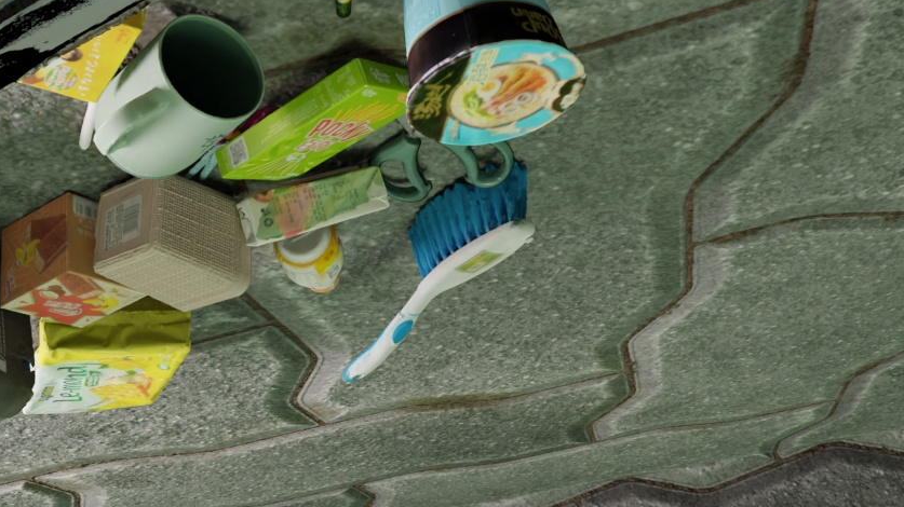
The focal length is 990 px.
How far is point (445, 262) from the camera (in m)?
0.968
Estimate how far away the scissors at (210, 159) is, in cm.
81.9
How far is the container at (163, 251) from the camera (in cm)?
85.8
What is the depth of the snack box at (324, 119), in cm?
78.0
